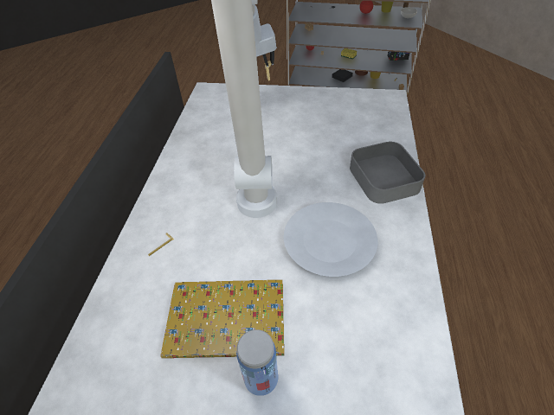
farther from viewpoint the book located at 222,316 vs the jar located at 258,361 ... book
farther from viewpoint the spot at pixel 318,296 vs the tray located at 386,172 ... tray located at 386,172
farther from viewpoint the spot at pixel 374,151 vs the plate located at 331,239 ... spot at pixel 374,151
farther from viewpoint the spot at pixel 61,302 vs the spot at pixel 428,175 ... spot at pixel 428,175
